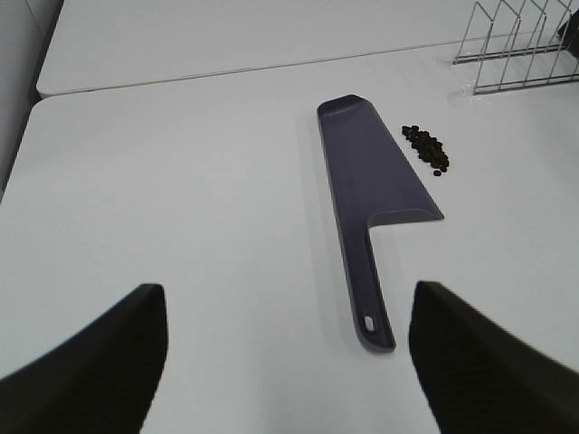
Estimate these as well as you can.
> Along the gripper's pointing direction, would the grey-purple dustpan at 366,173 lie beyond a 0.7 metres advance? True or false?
False.
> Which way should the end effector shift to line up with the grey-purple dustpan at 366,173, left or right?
Right.
